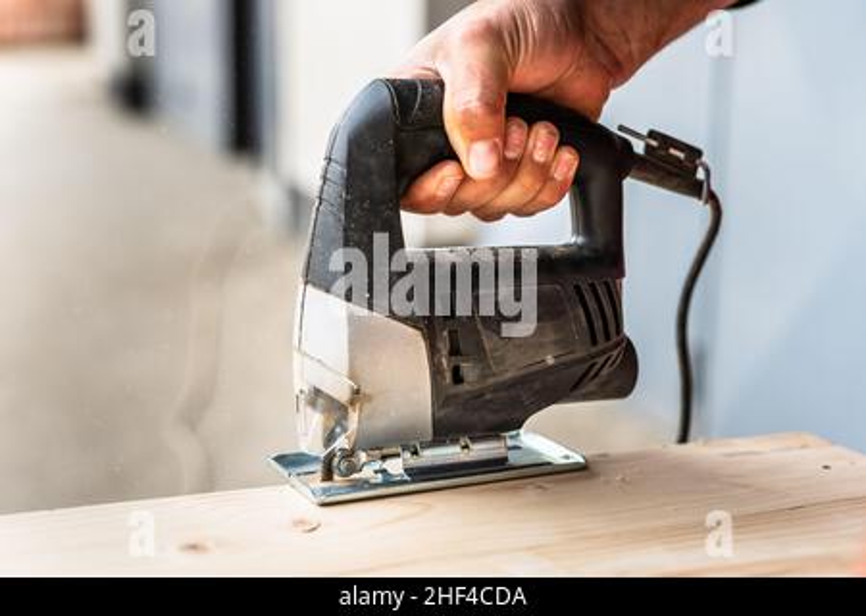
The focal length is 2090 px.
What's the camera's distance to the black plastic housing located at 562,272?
0.955 meters

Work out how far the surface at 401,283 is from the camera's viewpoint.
0.910 meters

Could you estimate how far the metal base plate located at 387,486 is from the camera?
0.926 meters

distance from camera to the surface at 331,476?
0.929 meters

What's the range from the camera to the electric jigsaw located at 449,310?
0.923 meters

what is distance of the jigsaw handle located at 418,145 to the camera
0.927 meters

